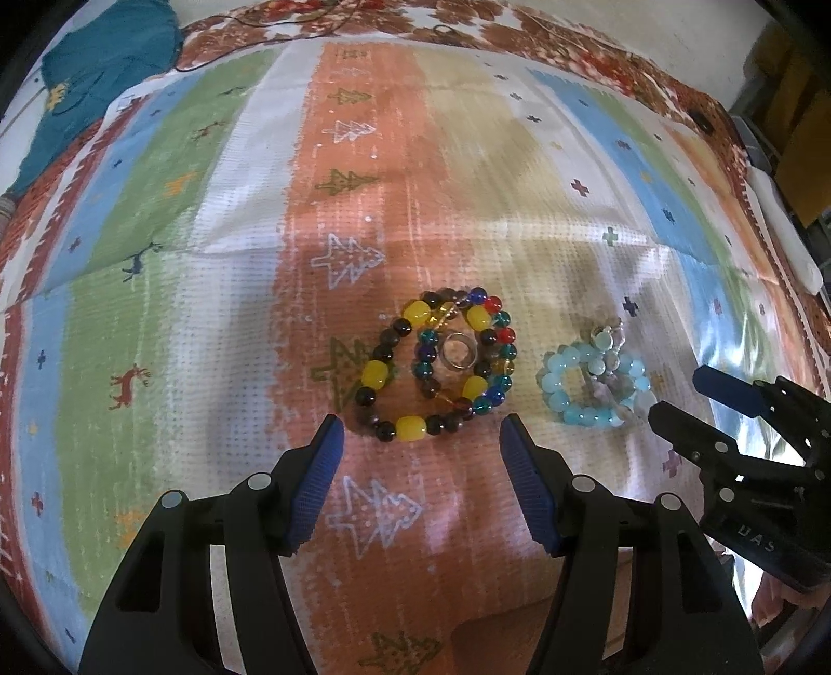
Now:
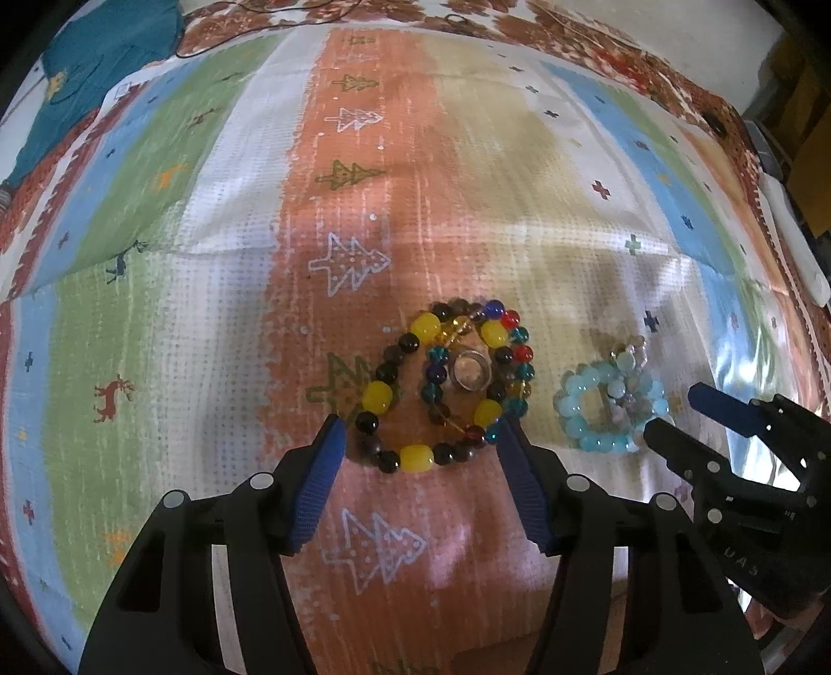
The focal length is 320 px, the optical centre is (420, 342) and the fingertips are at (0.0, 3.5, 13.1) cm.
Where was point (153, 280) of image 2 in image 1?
[169, 277]
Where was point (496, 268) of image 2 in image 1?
[480, 261]
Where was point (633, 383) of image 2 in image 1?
[612, 361]
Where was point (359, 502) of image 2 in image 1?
[359, 470]
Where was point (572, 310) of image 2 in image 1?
[552, 296]
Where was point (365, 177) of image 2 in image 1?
[360, 184]
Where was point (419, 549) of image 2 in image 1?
[415, 514]
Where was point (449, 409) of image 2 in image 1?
[440, 384]
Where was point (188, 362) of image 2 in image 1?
[202, 350]
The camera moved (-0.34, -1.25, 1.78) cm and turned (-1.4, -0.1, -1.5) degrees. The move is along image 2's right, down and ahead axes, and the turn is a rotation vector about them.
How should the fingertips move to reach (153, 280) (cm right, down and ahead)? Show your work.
Same point in image 1: (169, 277)
Lens distortion: too large to triangulate
Depth by eye ≈ 12.8 cm
Right of the camera ≈ -14.8 cm
Down from the camera ≈ -3.5 cm
From the fingertips = (right, down, depth) − fingertips = (-14.8, -3.5, 12.8) − (0.0, 3.5, 13.1) = (-14.8, -7.0, -0.3) cm
Between the fingers? no
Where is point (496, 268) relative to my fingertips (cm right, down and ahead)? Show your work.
Same point in image 1: (480, 261)
Lens distortion: small
Without the rotation = (480, 261) rotated by (1.4, 0.1, 1.5) degrees = (483, 254)
Shift in y = 254 − 268 = -14 px
Pixels from centre = 254 − 342 = -88 px
Depth = (focal length × move down − pixels from centre × move ahead) ÷ shift = (320 × (-1.25) − (-88) × 1.78) ÷ (-14) = (-400 − (-156.64)) ÷ (-14) = -243.36 ÷ (-14) = 17.4 cm
Right of the camera ≈ 4.3 cm
Down from the camera ≈ -4.2 cm
From the fingertips = (right, down, depth) − fingertips = (4.3, -4.2, 17.4) − (0.0, 3.5, 13.1) = (4.3, -7.7, 4.3) cm
Between the fingers? no
